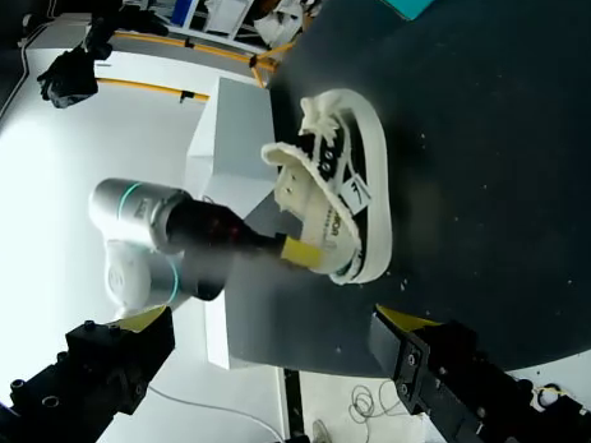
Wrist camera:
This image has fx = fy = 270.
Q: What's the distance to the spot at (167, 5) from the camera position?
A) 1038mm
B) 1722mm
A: B
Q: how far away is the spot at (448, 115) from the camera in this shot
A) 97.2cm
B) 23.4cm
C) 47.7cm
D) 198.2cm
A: B
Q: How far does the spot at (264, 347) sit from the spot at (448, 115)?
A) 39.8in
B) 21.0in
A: B
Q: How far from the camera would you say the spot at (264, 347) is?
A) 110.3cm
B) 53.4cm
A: B
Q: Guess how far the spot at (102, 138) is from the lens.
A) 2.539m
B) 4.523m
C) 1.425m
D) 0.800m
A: C
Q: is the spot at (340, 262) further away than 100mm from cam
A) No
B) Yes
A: B
